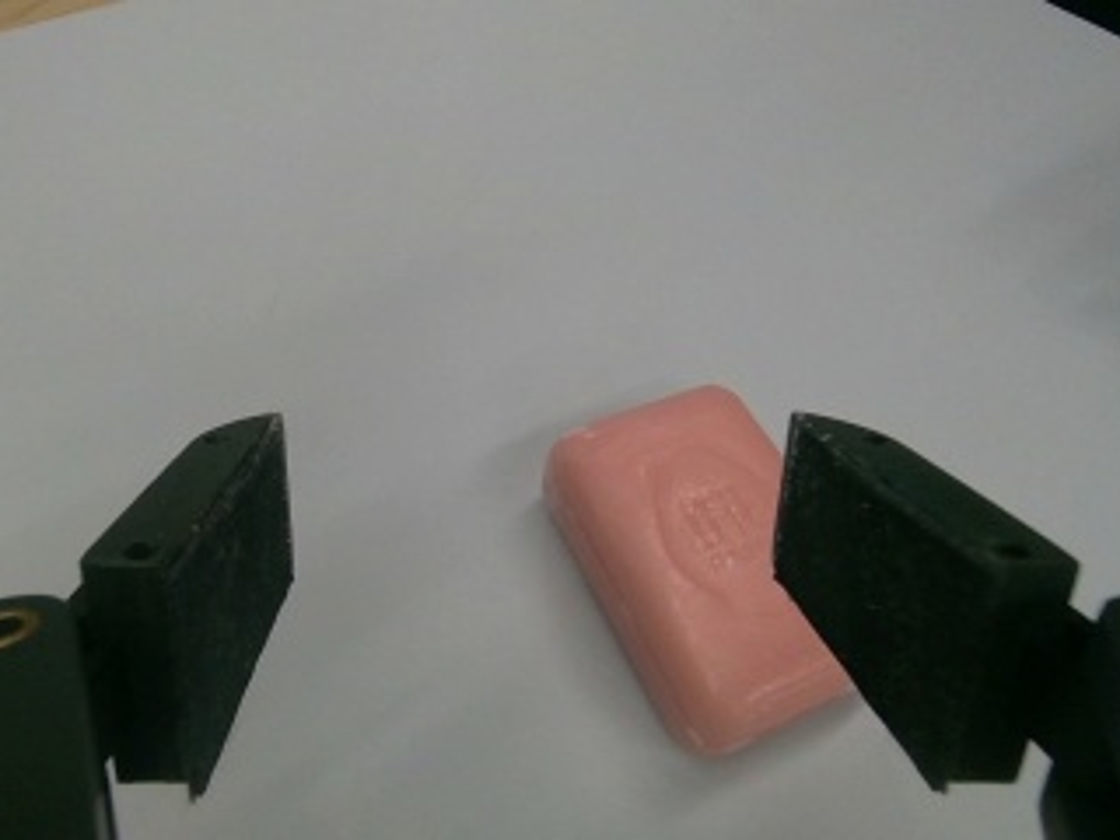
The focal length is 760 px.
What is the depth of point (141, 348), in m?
0.223
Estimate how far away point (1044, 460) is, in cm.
21.8
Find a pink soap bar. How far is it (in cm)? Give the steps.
Pixel: (663, 477)
Edges: (627, 411), (787, 719)
Apparent span = √((787 − 627)² + (719 − 411)²) = 347 px
Physical span ≈ 7.5 cm
Depth = focal length × physical span / apparent span = 760 × 7.5 / 347 = 16.4 cm
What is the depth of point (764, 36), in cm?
34.1
